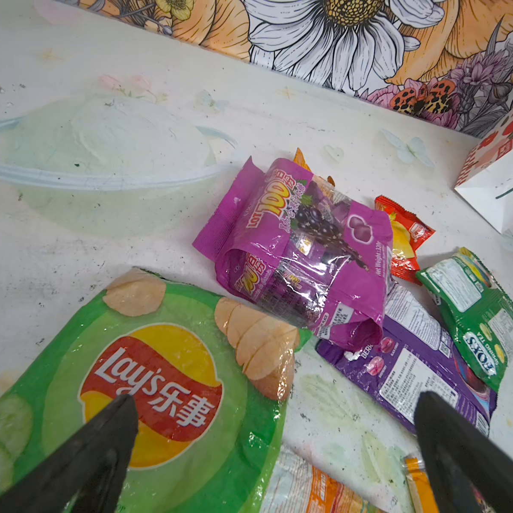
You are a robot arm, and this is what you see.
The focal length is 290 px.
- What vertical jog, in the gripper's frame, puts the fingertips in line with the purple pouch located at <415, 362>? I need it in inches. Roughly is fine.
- Down: 5 inches
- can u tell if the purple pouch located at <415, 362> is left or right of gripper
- Right
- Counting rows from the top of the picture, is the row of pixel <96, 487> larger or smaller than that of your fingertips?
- Larger
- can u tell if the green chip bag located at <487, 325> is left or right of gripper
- Right
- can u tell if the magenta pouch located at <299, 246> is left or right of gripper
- Right
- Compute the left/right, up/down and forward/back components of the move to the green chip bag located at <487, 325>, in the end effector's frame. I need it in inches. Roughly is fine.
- Right: 9 inches, down: 5 inches, forward: 7 inches
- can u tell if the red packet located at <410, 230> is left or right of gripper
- Right
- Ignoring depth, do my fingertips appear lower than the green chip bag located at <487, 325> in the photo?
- Yes
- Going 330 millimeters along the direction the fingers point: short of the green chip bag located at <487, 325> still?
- No
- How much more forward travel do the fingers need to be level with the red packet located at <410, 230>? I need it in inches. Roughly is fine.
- Approx. 11 inches
